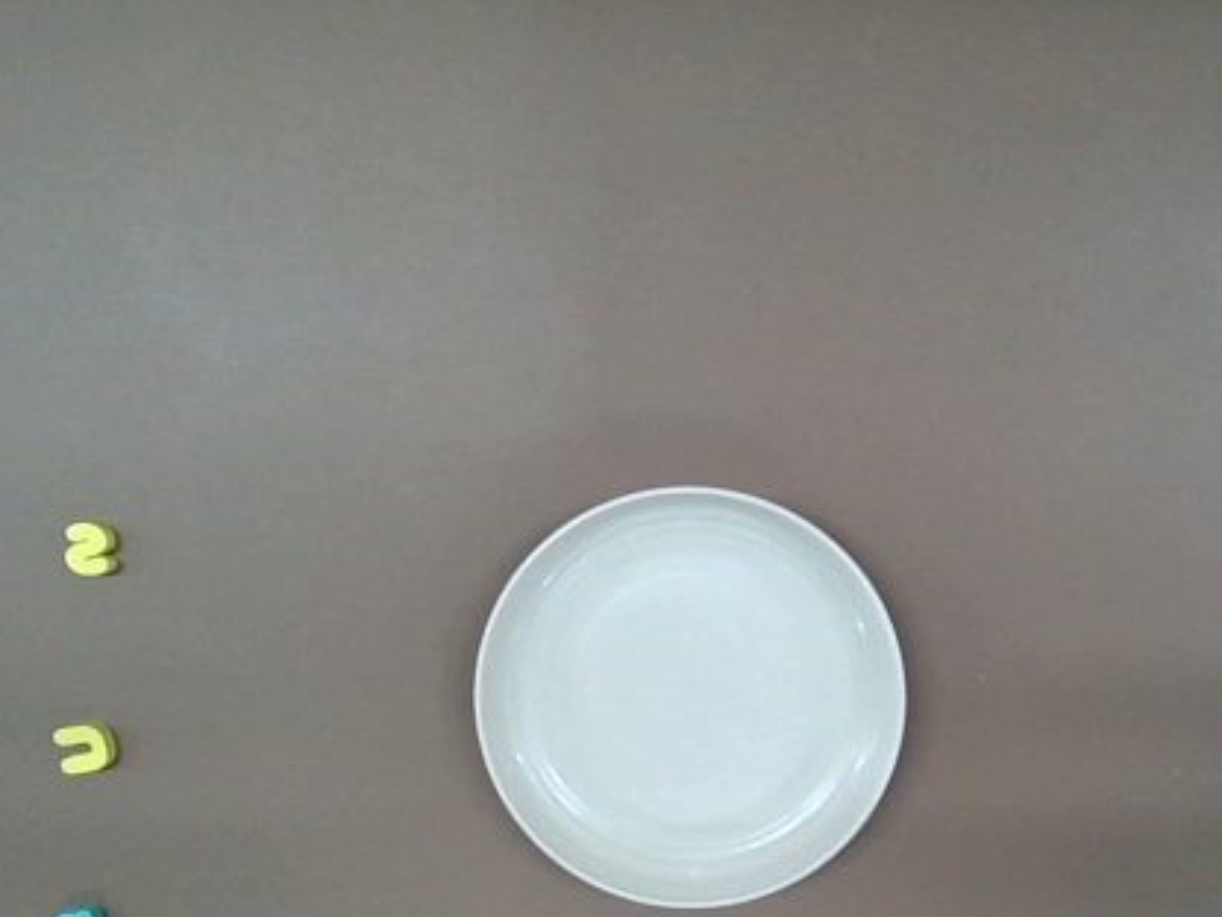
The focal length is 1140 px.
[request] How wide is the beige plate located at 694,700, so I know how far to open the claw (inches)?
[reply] 7.9 in
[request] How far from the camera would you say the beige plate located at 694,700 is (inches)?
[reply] 21.4 in
